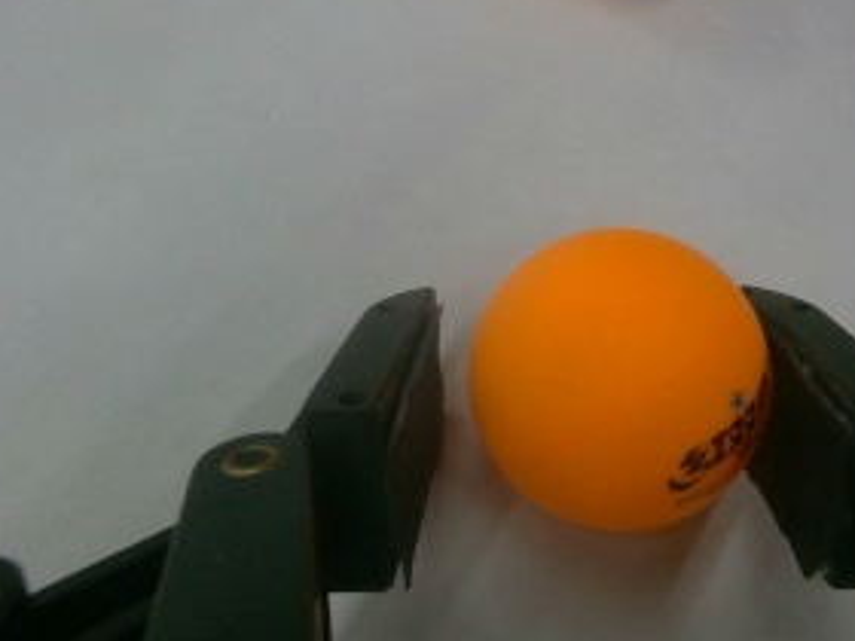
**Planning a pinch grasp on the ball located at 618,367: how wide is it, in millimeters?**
Probably around 31 millimeters.

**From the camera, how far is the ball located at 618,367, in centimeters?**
Depth: 6.2 centimeters.

